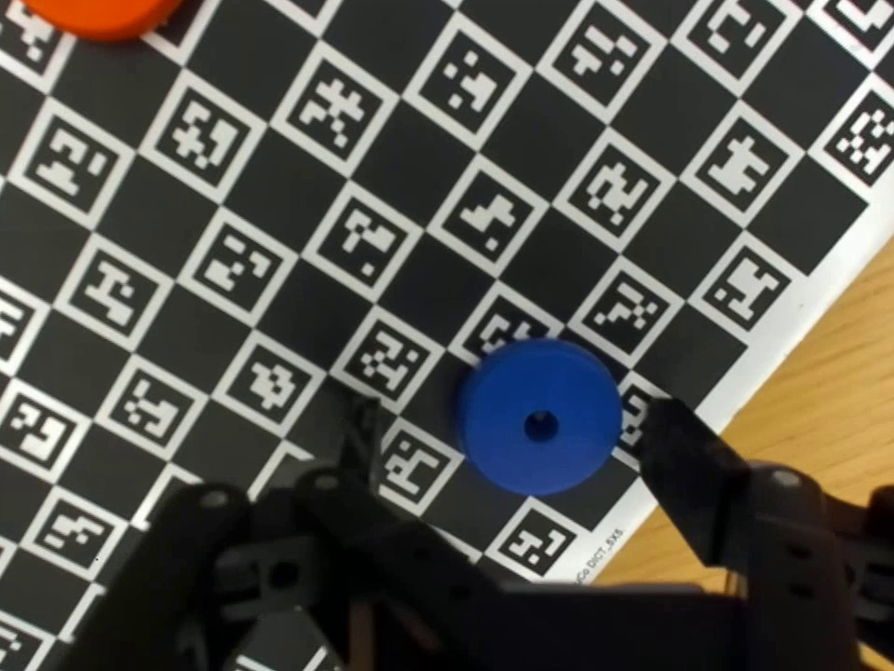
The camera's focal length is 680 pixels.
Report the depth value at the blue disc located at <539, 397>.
15.3 centimeters.
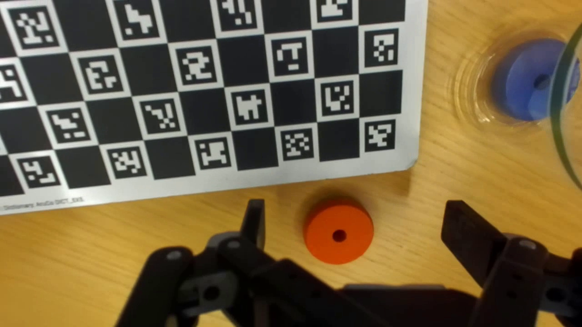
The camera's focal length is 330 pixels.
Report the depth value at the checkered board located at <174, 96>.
14.7 centimeters.
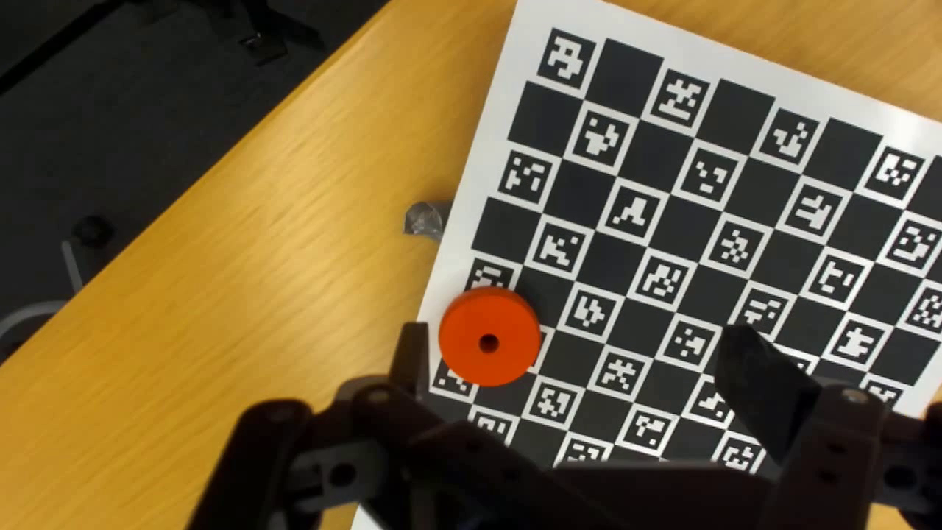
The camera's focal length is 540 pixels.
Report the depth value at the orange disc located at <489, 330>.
19.3 centimeters.
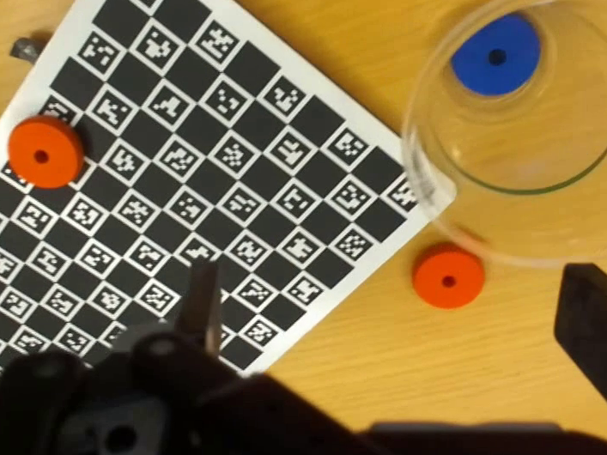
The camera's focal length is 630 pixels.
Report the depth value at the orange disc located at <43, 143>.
30.9 centimeters.
